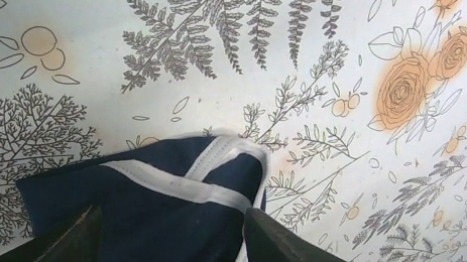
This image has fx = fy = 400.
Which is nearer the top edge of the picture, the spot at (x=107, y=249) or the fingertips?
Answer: the fingertips
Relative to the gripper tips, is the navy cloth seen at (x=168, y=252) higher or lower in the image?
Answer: lower
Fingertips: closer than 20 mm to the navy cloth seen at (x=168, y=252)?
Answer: no
